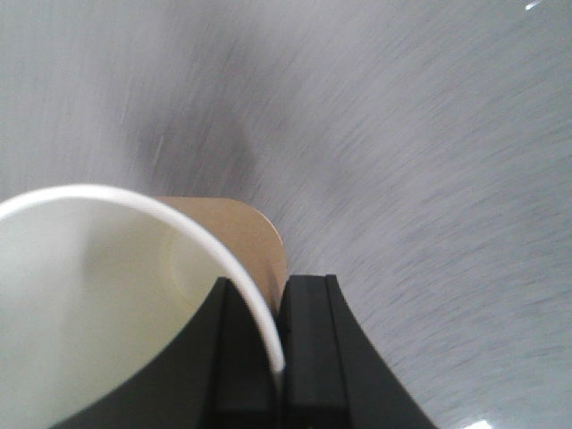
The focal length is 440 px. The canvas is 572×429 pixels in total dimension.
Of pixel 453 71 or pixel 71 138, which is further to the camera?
pixel 71 138

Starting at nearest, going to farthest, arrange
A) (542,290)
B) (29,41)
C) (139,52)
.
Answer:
(542,290), (139,52), (29,41)

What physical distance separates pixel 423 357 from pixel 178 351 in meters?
0.23

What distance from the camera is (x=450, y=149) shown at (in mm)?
288

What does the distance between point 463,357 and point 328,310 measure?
21.3 cm

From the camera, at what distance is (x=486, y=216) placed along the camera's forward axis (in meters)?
0.28

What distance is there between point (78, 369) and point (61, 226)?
47 mm

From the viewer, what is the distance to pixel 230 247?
0.16m

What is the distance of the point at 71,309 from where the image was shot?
137mm

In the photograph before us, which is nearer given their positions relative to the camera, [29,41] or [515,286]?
[515,286]

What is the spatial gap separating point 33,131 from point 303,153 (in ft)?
0.73

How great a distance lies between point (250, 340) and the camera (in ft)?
0.28

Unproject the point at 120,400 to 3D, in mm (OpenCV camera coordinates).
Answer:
(-23, 30, 66)

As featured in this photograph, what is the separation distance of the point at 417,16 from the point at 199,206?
8.26 inches

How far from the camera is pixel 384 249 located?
288 mm

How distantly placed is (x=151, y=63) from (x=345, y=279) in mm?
221

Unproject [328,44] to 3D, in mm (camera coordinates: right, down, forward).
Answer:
(38, -108, 316)

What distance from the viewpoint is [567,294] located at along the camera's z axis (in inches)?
10.33

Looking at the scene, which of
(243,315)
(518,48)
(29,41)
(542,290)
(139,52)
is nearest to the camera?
(243,315)

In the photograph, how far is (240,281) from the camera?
3.41 inches

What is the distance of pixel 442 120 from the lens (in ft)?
0.96

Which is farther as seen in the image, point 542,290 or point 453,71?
point 453,71

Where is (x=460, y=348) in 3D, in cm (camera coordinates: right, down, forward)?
(11.3, 9.3, 27.0)
